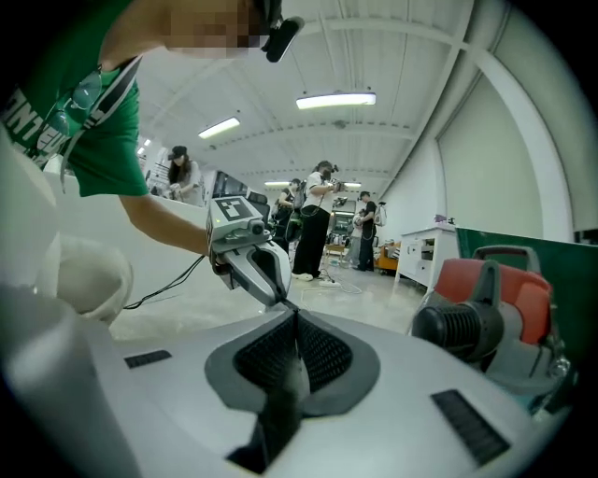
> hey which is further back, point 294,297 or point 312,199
point 312,199
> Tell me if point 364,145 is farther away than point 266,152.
No
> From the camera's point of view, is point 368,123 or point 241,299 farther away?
point 368,123
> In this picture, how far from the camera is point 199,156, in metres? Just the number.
3.8
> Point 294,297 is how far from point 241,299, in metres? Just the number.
0.4
